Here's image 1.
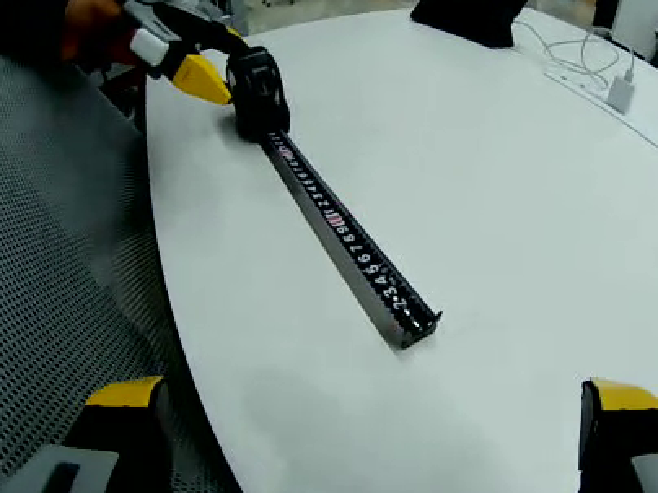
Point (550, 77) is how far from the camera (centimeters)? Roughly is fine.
43 cm

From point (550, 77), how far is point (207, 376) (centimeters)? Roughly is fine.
60 cm

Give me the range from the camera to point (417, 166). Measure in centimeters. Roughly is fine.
30 cm

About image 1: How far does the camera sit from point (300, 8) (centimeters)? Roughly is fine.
329 cm

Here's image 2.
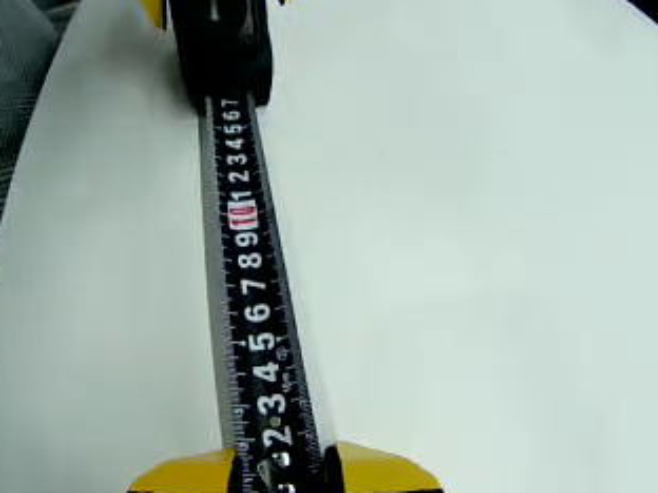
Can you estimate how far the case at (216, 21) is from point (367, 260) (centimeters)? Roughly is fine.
12 cm

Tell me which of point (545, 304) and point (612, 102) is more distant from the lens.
Point (612, 102)

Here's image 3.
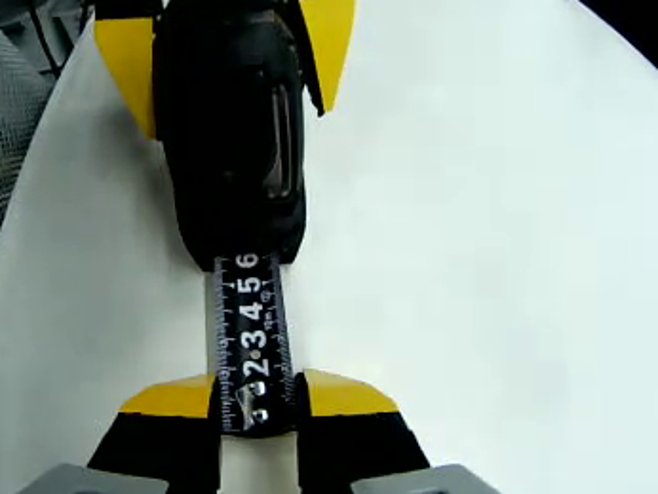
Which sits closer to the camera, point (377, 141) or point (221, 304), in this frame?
Point (221, 304)

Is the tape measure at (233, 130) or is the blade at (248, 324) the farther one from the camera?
The blade

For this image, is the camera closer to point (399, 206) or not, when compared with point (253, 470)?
No

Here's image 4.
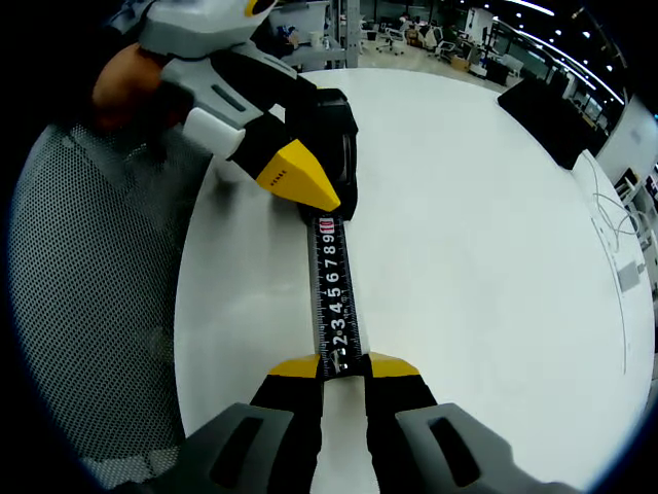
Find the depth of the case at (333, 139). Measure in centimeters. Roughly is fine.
12 cm

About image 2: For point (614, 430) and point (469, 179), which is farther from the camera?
Point (469, 179)

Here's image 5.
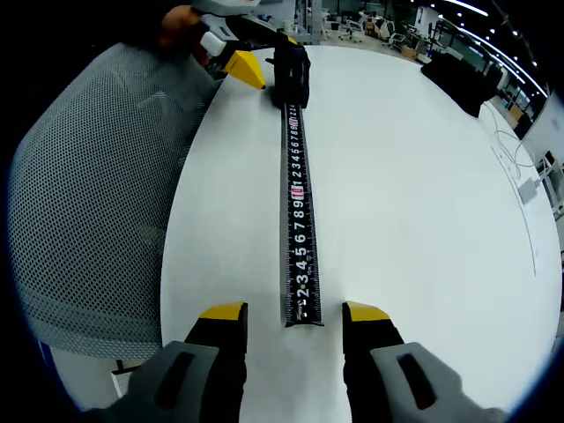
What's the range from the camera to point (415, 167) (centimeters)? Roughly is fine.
18 cm

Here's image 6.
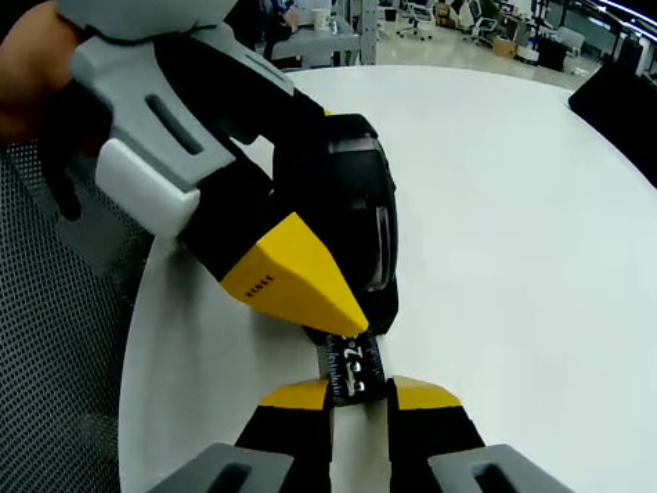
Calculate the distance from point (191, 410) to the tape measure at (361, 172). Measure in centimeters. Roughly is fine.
13 cm

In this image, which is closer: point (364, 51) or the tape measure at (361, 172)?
The tape measure at (361, 172)

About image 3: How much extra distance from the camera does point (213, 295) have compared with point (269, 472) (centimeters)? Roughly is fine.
3 cm

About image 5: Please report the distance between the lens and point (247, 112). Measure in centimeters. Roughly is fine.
23 cm

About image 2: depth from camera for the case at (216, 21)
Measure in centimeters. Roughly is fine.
17 cm

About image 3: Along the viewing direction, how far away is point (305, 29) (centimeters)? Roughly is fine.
12 cm

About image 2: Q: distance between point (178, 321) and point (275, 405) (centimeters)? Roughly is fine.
5 cm

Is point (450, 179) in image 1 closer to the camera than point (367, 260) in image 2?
No

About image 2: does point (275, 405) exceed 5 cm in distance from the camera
Yes

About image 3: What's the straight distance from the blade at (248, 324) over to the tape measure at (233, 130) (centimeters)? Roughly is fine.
6 cm

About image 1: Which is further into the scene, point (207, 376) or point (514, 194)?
Point (514, 194)

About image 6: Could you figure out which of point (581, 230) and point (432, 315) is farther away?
Point (581, 230)

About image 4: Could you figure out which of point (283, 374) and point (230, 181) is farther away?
Point (230, 181)

